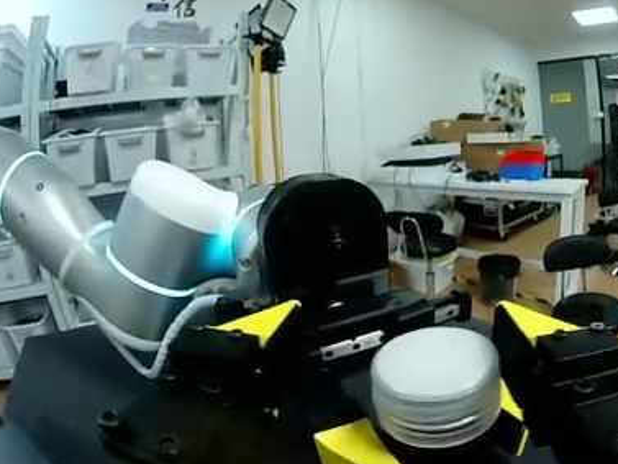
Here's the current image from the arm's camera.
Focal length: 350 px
depth from camera for the point at (594, 30)
(A) 269 cm
(B) 123 cm
(C) 589 cm
(D) 56 cm
(A) 269 cm
need distance the point at (407, 77) to the point at (105, 204)
(A) 536 cm
(B) 1123 cm
(C) 256 cm
(D) 122 cm
(C) 256 cm
Say which is more distant from the camera: the point at (466, 45) or the point at (233, 151).
(A) the point at (466, 45)
(B) the point at (233, 151)
(A) the point at (466, 45)
